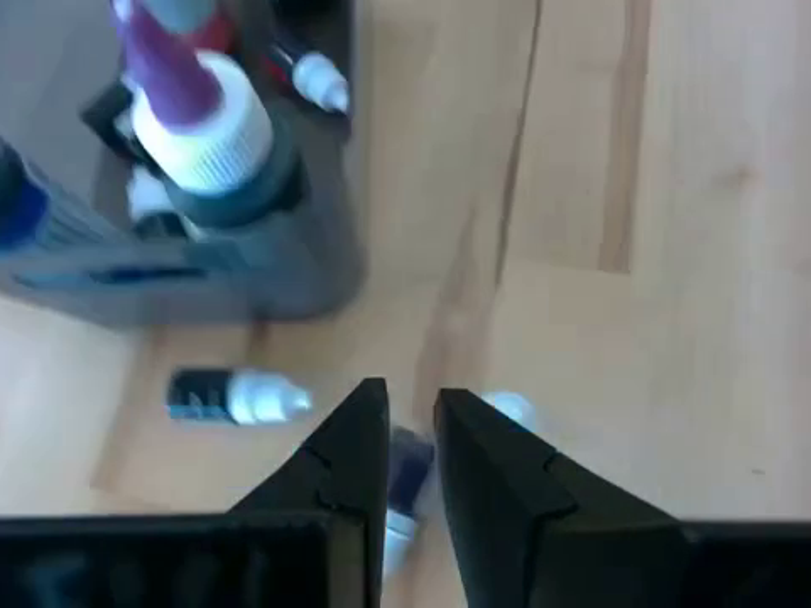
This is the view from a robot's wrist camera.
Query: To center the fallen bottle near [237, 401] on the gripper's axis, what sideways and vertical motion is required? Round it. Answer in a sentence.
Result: Aligning the claw with the fallen bottle near [237, 401] in the gripper's own frame takes 5 centimetres left and 3 centimetres down.
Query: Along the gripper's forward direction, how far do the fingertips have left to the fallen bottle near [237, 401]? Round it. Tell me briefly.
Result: 6 centimetres forward.
